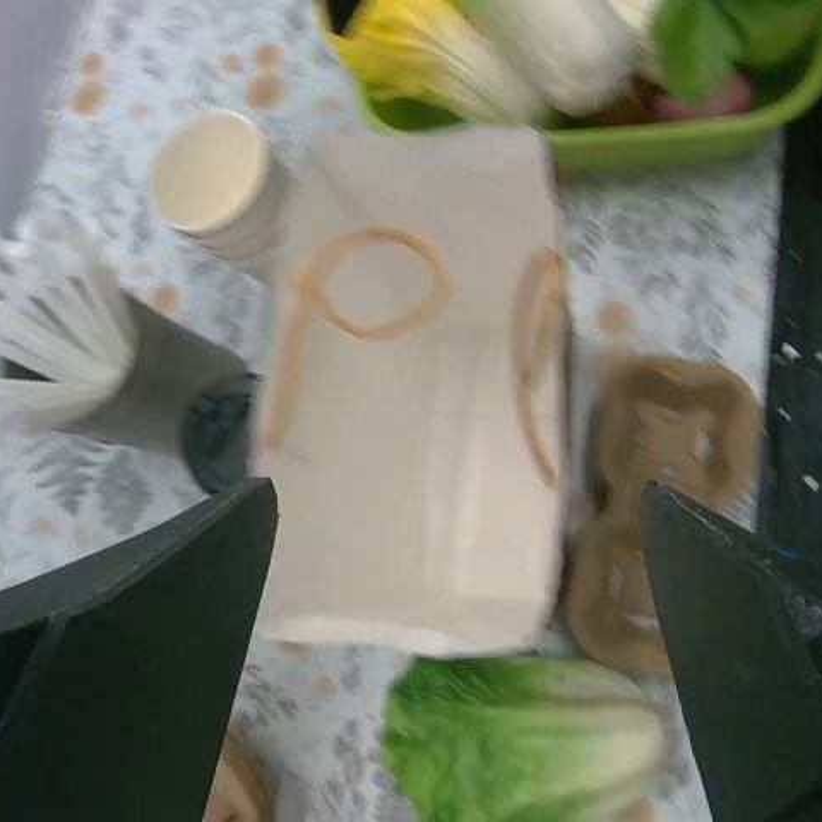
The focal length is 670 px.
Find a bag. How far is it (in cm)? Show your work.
Location: (416, 394)
Edges: (404, 651), (416, 137)
Apparent span = sqrt((416 - 404)**2 + (651 - 137)**2) = 514 px
True span ~ 21.0 cm
Depth = focal length * true span / apparent span = 670 * 21.0 / 514 = 27.4 cm
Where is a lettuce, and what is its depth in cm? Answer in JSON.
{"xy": [528, 737], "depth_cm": 40.2}
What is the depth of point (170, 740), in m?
0.099
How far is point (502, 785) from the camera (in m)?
0.394
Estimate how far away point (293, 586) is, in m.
0.266
